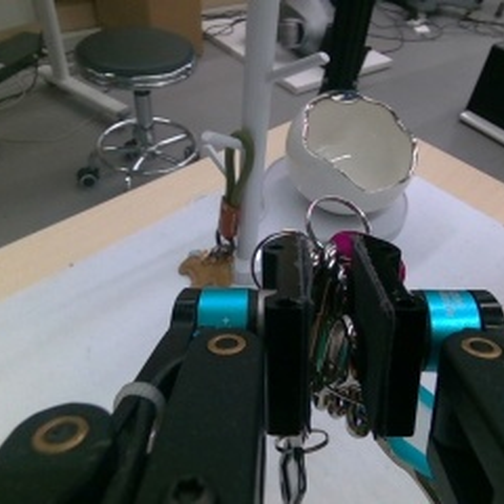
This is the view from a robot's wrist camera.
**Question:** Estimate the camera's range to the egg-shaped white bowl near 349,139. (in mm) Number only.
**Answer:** 500

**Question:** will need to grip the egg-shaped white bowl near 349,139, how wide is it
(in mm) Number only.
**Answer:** 134

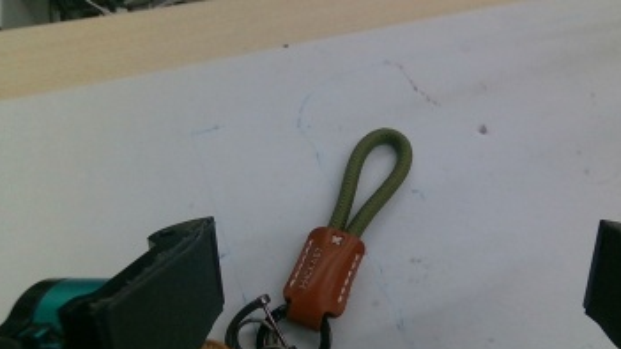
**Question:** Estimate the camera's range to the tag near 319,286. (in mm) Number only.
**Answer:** 142

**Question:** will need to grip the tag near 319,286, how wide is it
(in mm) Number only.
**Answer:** 22

